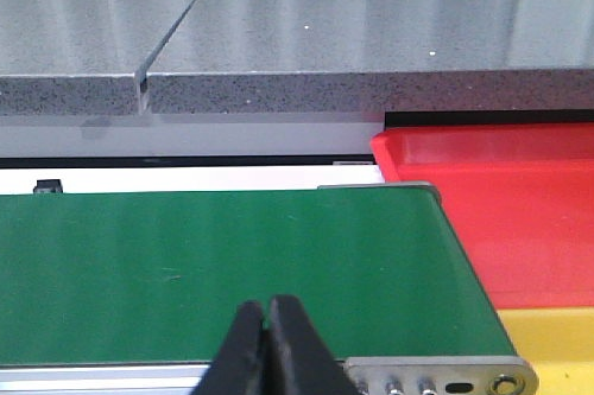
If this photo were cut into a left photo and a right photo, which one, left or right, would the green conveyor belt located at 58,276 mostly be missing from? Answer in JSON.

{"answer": "right"}

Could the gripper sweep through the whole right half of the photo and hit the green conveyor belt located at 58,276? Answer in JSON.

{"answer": "no"}

